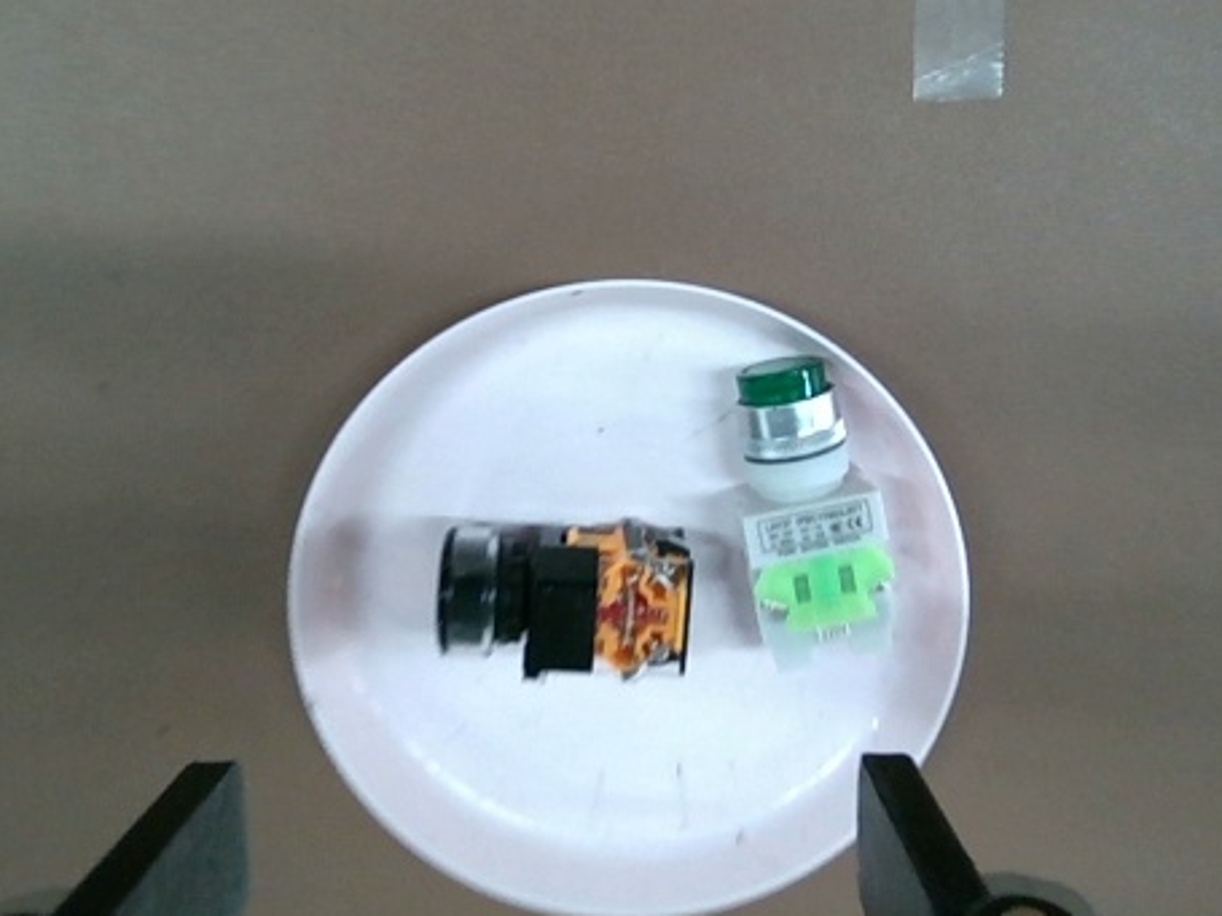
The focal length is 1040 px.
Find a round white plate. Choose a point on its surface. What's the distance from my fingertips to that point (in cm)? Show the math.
Where the fingertips would meet: pixel (558, 782), depth ≈ 16.4 cm
Round white plate: pixel (664, 793), depth ≈ 31.2 cm
Forward = object depth - fingertip depth = 31.2 - 16.4 = 14.8 cm
Right of the fingertips ≈ 2.2 cm
Down from the fingertips ≈ 5.9 cm
Distance = √(forward² + right² + down²) = √(14.8² + 2.2² + 5.9²) = 16.1 cm
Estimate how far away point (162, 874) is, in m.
0.124
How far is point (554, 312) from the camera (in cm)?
27.8
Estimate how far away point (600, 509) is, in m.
0.296
